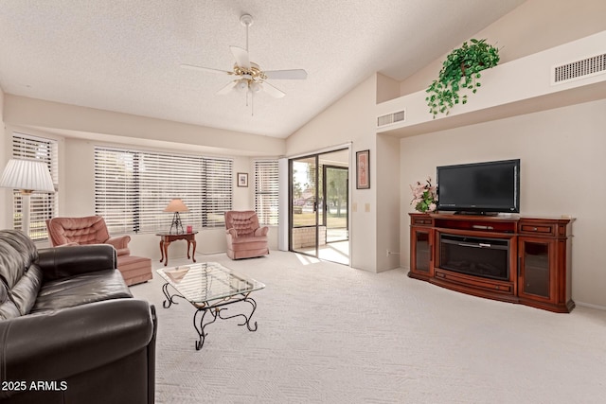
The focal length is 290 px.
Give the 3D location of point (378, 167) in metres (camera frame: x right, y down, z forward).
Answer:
(1.21, -0.55, 4.60)

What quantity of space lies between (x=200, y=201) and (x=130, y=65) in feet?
10.5

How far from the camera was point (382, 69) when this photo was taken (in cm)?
453

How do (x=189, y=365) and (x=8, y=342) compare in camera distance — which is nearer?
(x=8, y=342)

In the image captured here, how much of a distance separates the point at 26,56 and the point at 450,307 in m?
5.51

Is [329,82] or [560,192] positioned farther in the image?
[329,82]

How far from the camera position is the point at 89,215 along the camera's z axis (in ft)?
16.5

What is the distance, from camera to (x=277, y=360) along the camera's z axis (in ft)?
7.09

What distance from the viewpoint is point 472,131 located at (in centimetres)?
411

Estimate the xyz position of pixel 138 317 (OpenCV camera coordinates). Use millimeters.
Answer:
(-763, 537, 1333)

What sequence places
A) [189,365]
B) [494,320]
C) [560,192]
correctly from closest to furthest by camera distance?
[189,365] < [494,320] < [560,192]

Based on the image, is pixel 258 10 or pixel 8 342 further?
pixel 258 10

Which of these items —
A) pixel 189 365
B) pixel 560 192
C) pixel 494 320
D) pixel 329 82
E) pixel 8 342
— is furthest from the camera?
pixel 329 82

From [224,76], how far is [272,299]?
10.2 ft

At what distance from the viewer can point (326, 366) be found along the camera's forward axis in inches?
81.9

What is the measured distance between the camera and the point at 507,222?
3.35 meters

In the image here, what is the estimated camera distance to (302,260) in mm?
5566

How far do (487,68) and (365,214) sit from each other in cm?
254

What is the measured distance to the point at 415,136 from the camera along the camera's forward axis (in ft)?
15.7

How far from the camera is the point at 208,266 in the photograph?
11.5 feet

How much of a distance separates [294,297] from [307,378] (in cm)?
157

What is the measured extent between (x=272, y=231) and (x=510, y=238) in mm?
4718

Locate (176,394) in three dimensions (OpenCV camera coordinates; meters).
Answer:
(-0.79, 1.19, 1.78)
